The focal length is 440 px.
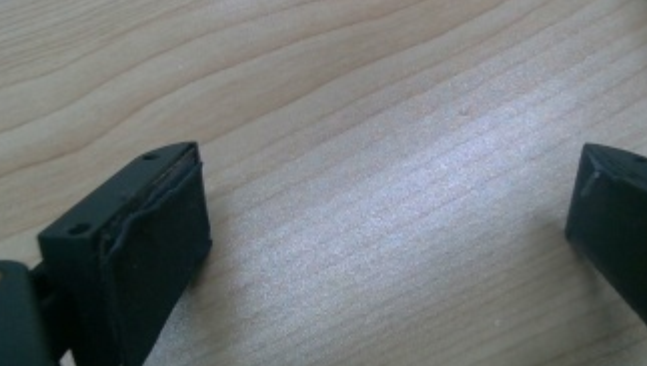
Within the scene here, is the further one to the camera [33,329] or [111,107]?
[111,107]

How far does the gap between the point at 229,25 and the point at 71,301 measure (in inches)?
3.58

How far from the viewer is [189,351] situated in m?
0.10

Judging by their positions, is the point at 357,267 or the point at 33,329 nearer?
the point at 33,329

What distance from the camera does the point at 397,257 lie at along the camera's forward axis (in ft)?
0.33

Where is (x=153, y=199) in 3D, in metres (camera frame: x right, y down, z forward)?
(-0.029, 0.003, 0.076)

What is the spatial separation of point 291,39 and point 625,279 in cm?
10.2

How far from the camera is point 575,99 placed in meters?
0.11

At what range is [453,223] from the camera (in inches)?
4.07

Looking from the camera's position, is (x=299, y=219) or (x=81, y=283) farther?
(x=299, y=219)

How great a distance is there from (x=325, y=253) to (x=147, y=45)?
0.08 metres

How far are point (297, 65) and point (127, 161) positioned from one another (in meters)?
0.05

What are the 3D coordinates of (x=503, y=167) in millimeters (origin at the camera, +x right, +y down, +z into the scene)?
(46, -4, 108)

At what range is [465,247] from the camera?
10.1cm

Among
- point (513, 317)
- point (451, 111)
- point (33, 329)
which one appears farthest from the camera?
point (451, 111)

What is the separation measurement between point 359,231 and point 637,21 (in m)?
0.11

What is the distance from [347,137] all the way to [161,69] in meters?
0.06

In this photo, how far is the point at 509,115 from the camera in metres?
0.11

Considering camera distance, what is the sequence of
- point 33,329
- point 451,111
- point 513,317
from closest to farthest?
point 33,329
point 513,317
point 451,111

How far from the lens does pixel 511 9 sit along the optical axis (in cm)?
12.7

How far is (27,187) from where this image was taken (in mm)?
114

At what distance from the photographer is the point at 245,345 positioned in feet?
0.32

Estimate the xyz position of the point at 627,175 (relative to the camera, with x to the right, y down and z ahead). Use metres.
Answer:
(0.054, -0.001, 0.072)
